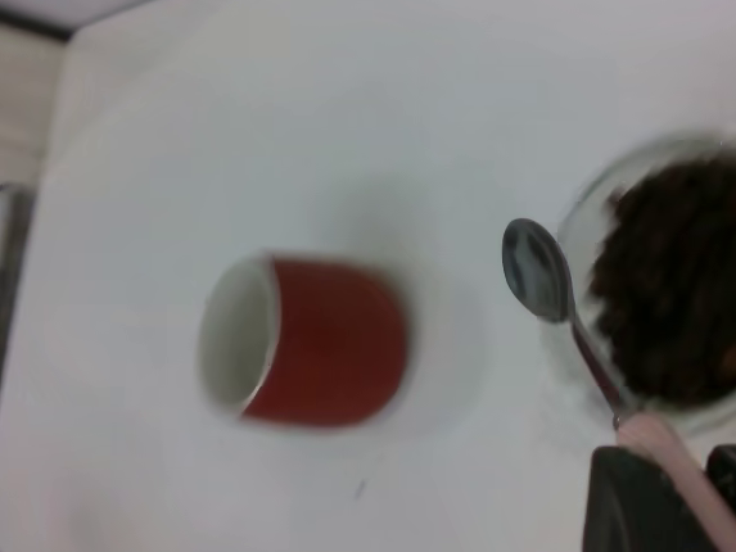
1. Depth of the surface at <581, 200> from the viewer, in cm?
35.6
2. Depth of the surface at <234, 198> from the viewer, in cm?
60.3
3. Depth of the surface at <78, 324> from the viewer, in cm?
81.5
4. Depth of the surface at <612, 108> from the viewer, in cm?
35.2
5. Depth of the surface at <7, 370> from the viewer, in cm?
98.2
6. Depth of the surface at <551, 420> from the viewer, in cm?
35.1
